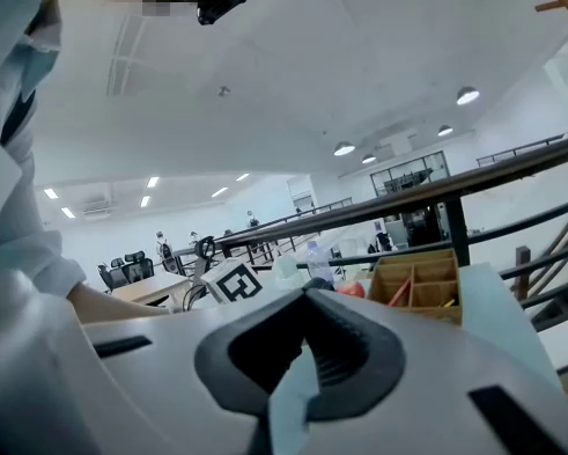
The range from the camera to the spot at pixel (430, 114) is 369.4 centimetres.
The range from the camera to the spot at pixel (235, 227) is 672.9 centimetres.
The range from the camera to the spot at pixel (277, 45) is 182.0 centimetres.
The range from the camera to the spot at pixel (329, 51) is 199.5 centimetres.
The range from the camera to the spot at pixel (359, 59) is 215.5 centimetres.
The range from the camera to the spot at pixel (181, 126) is 260.8 centimetres.
